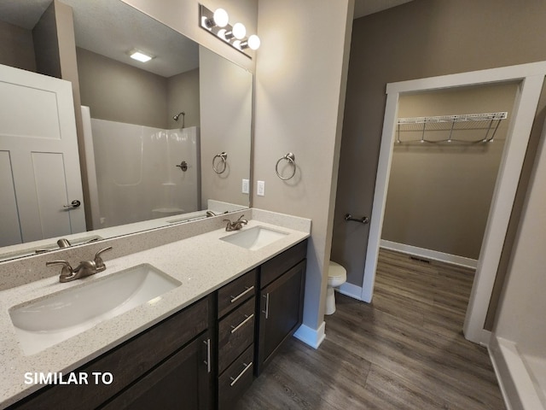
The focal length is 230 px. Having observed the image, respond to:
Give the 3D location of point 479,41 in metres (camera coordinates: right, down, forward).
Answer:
(1.51, -1.20, 1.67)

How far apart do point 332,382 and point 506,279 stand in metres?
1.46

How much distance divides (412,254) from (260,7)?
369 centimetres

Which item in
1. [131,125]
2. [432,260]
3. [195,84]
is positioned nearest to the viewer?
[131,125]

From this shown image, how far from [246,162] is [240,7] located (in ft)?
3.51

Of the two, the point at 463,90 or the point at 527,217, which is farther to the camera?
the point at 463,90

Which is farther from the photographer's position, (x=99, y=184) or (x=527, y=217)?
(x=527, y=217)

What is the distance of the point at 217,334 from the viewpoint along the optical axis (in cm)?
100

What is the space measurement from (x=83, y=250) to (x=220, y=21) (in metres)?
1.47

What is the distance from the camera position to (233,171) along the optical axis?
1.83 m

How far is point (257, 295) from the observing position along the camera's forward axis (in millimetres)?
1245

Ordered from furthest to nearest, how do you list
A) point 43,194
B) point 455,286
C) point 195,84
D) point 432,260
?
point 432,260 > point 455,286 > point 195,84 > point 43,194

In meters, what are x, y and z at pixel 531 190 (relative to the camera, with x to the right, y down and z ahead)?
(1.72, -0.10, 1.52)

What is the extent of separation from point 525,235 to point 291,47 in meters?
2.05

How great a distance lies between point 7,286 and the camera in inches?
33.2

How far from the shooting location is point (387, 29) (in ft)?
6.60

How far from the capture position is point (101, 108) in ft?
3.49

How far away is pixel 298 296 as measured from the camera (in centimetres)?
167

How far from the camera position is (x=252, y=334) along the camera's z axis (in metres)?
1.25

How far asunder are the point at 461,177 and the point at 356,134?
200 centimetres

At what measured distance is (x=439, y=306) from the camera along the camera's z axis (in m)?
2.30

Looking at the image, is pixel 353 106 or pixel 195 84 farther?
pixel 353 106

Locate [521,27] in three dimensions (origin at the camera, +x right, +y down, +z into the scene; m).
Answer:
(1.67, -1.19, 1.53)
